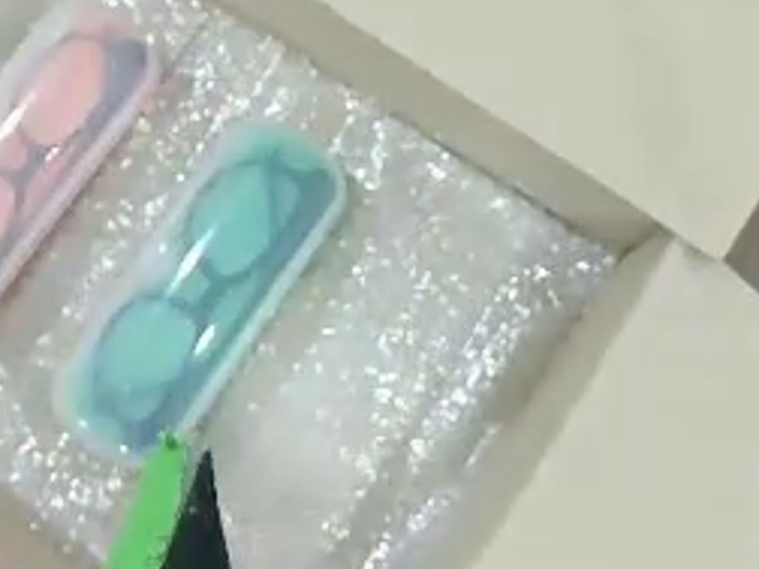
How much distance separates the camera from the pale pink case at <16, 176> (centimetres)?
It's about 48.6 centimetres away.

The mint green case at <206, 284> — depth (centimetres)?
Its depth is about 47.5 centimetres.

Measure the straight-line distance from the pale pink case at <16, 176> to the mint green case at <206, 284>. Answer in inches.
Just about 4.3 inches.

